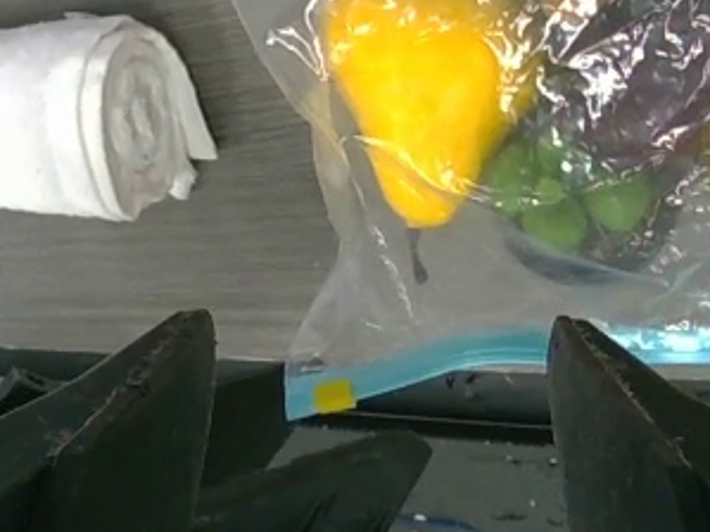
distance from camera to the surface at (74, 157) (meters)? 0.372 meters
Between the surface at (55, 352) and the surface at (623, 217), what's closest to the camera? the surface at (623, 217)
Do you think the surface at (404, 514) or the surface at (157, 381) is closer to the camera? the surface at (157, 381)
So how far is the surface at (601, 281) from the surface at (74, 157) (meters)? 0.209 meters
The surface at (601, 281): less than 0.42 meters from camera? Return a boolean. true
